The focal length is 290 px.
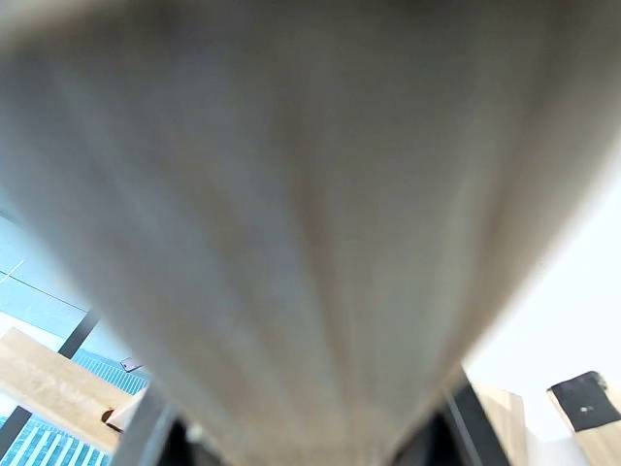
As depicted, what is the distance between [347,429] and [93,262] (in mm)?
68

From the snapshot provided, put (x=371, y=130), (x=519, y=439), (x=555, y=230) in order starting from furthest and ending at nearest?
(x=519, y=439) → (x=555, y=230) → (x=371, y=130)

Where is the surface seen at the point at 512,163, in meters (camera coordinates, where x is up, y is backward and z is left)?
(0.019, -0.065, -0.045)

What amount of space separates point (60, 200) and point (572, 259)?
0.249 metres

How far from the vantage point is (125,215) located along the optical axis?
0.063 m

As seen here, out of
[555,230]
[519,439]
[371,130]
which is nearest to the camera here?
[371,130]

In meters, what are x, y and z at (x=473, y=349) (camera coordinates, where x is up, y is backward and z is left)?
(-0.021, -0.064, -0.036)

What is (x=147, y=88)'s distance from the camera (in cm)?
6.2

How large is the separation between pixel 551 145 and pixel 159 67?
94mm

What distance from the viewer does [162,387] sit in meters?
0.061

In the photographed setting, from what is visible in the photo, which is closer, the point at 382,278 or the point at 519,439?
the point at 382,278

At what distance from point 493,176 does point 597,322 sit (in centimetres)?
15.3

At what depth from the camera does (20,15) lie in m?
0.090

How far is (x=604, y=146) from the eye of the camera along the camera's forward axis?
9.1 cm

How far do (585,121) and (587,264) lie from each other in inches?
5.18

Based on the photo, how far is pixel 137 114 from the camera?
0.210ft

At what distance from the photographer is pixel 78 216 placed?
2.93 inches

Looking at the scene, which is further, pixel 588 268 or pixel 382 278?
pixel 588 268

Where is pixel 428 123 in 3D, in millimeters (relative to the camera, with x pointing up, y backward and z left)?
(23, -54, -22)

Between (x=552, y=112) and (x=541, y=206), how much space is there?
0.076 ft

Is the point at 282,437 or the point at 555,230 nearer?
the point at 282,437

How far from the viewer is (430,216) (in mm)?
55

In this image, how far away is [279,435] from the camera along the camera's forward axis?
0.062 metres
